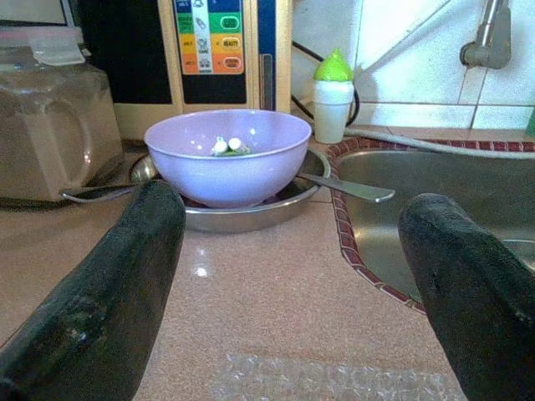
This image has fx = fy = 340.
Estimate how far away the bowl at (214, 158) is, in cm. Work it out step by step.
Actual size ≈ 12.3 cm
Endpoints: (152, 158), (303, 158)
Size in the image = 303 - 152 = 151 px
Depth = focal length × actual size / size in the image = 340 × 12.3 / 151 = 27.7 cm
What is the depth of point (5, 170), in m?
0.281
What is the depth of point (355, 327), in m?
0.191
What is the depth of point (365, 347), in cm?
17.9
